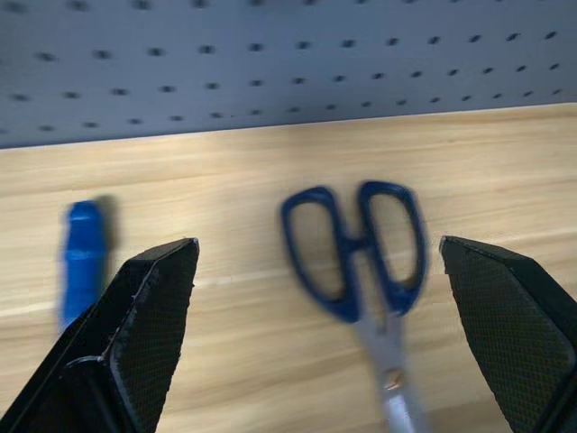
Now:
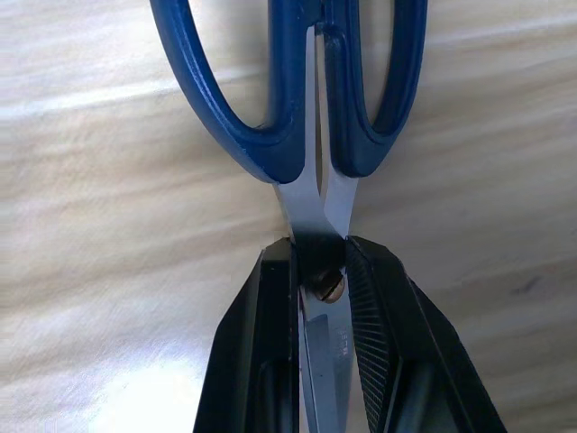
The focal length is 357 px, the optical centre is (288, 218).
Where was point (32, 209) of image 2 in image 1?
[246, 332]
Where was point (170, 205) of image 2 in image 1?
[327, 333]
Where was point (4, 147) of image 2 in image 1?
[233, 294]
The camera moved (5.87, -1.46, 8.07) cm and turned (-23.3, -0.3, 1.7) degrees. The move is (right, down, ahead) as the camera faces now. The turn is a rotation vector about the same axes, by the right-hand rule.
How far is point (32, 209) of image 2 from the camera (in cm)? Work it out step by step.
In image 1: (246, 332)
Lens distortion: small
Corrected for the turn = (246, 332) rotated by (23.3, 0.3, -1.7) degrees = (251, 184)
Parallax in x = 251 - 32 = 219 px
Pixels from centre = 251 - 288 = -37 px
Depth = (focal length * move right - pixels from centre * move ahead) / parallax = (357 * 5.87 - (-37) * 8.07) / 219 = (2095.59 - (-298.59)) / 219 = 2394.18 / 219 = 10.9 cm
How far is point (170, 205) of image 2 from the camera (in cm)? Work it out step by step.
In image 1: (327, 333)
Lens distortion: small
Corrected for the turn = (327, 333) rotated by (23.3, 0.3, -1.7) degrees = (328, 183)
Parallax in x = 328 - 170 = 158 px
Pixels from centre = 328 - 288 = 40 px
Depth = (focal length * move right - pixels from centre * move ahead) / parallax = (357 * 5.87 - 40 * 8.07) / 158 = (2095.59 - 322.8) / 158 = 1772.79 / 158 = 11.2 cm
